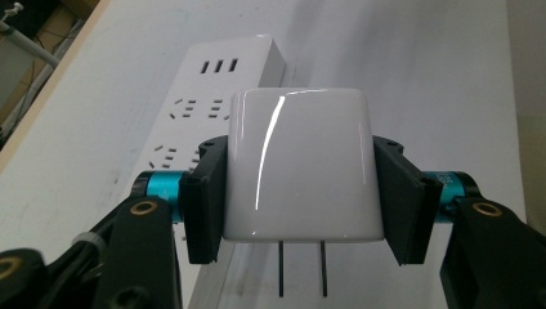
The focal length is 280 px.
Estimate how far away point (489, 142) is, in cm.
15.6
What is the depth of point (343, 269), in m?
0.156
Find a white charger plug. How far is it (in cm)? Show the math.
Pixel: (299, 174)
Endpoints: (303, 89), (303, 241)
Apparent size = 241 - 89 = 152 px
Actual size: about 4.4 cm
Distance from the camera = focal length * actual size / apparent size = 280 * 4.4 / 152 = 8.1 cm
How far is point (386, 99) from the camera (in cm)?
19.1
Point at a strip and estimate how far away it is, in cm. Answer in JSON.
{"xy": [213, 102], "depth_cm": 21.1}
